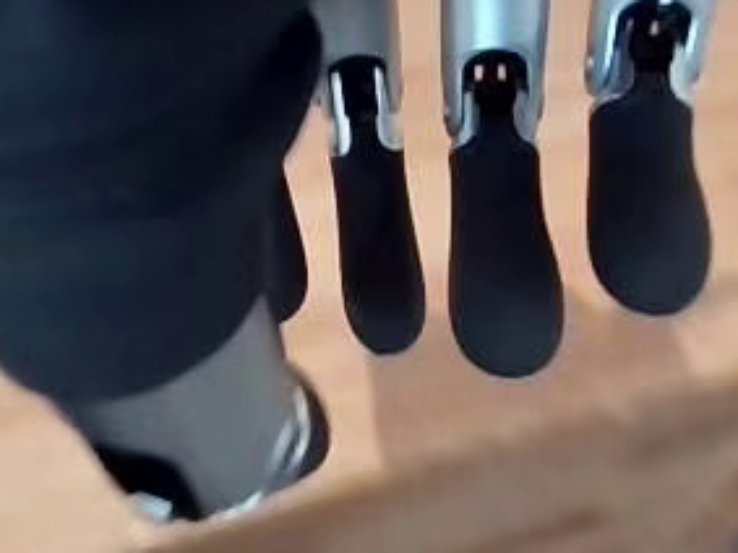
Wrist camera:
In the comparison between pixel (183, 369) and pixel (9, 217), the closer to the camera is pixel (9, 217).
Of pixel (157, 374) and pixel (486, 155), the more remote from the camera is pixel (486, 155).
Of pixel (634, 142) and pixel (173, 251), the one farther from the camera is pixel (634, 142).
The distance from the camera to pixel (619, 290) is 5.2 in.
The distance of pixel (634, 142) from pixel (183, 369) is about 3.0 in.
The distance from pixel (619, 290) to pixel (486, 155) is 1.2 in.
